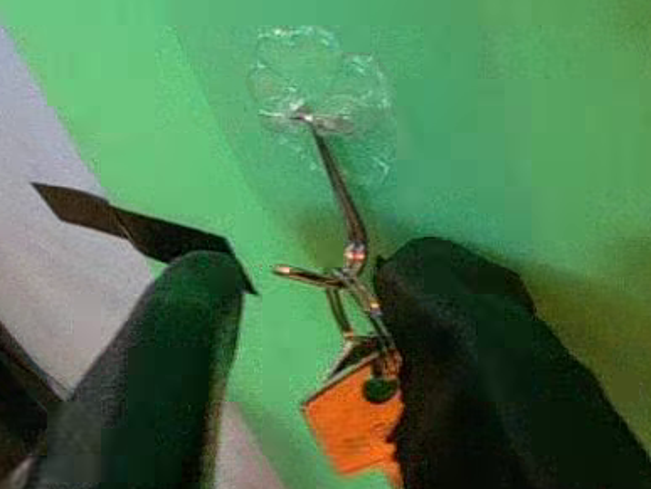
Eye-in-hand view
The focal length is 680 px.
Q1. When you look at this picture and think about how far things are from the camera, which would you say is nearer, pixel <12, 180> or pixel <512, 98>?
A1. Pixel <512, 98>.

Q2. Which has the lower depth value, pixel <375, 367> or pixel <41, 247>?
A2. Pixel <375, 367>.

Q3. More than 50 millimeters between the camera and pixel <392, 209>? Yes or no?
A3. Yes.

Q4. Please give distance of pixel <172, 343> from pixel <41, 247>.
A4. 241 millimeters.

